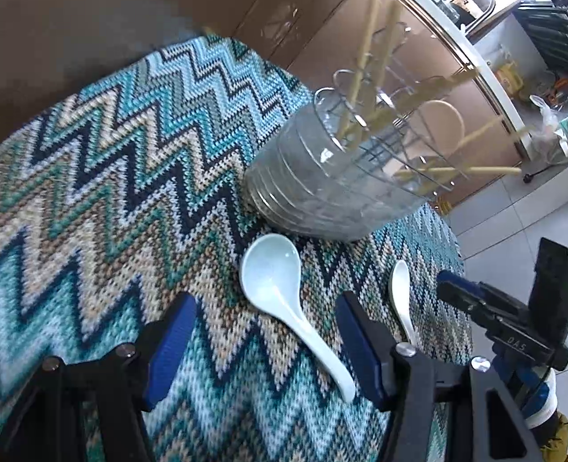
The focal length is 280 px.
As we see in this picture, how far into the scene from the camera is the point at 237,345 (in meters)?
0.16

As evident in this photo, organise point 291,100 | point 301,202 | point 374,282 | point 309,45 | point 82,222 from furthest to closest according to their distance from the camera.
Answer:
1. point 309,45
2. point 291,100
3. point 374,282
4. point 301,202
5. point 82,222

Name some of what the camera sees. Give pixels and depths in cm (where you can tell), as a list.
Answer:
- zigzag cloth (92, 190): 14.2 cm
- clear holder (329, 190)

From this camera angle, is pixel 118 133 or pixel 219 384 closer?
pixel 219 384

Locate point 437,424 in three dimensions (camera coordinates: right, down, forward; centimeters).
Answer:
(19.1, 23.4, 23.3)

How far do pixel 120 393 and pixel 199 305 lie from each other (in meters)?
0.10

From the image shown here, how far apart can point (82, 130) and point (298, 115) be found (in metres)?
0.15

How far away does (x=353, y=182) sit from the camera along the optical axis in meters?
0.17

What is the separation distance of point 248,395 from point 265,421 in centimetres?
2.2

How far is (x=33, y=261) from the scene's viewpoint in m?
0.10

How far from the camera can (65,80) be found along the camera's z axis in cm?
14.9

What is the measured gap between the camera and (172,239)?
0.537ft

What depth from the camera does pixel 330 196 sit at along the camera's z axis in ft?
0.59

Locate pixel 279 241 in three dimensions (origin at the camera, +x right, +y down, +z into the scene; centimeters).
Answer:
(-0.3, 0.7, 18.2)

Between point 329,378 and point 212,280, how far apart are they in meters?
0.12

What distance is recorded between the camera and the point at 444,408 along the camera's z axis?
9.80 inches

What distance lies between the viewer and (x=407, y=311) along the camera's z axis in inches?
10.49

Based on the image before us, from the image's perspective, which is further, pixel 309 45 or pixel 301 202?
pixel 309 45
